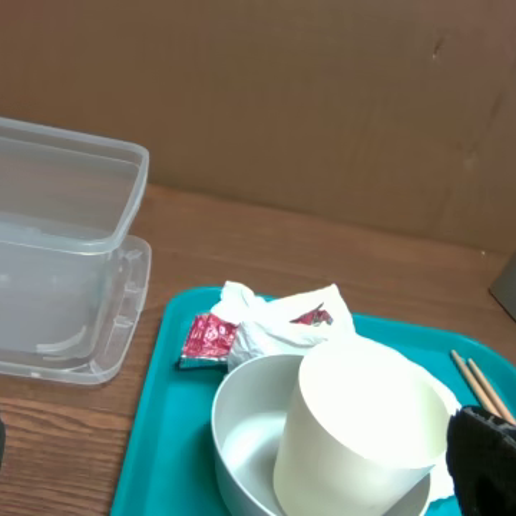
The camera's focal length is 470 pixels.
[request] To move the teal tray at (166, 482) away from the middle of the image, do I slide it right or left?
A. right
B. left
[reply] B. left
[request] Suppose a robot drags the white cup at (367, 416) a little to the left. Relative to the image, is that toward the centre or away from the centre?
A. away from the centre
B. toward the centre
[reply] B. toward the centre
